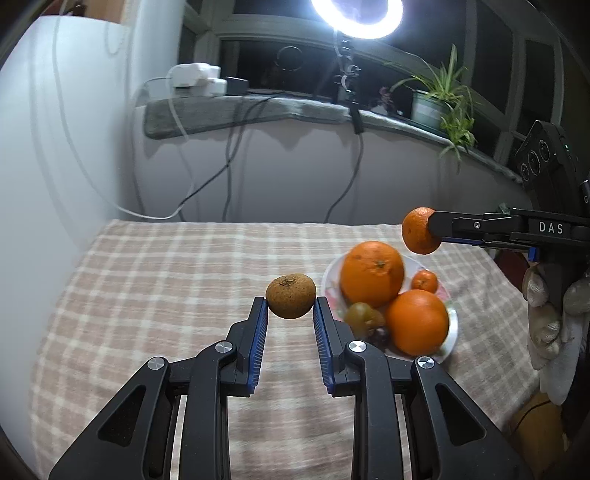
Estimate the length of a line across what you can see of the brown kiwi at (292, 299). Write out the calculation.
True size ≈ 2.5 cm
Endpoints: (285, 274), (298, 318)
Apparent size = √((298 - 285)² + (318 - 274)²) = 46 px
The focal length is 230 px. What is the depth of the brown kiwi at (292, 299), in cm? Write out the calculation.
Distance from the camera = focal length · true size / apparent size = 230 · 2.5 / 46 = 12.5 cm
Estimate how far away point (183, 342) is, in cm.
19.7
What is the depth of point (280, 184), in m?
0.507
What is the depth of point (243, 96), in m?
0.372
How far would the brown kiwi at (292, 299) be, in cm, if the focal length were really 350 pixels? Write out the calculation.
Distance from the camera = focal length · true size / apparent size = 350 · 2.5 / 46 = 19.0 cm
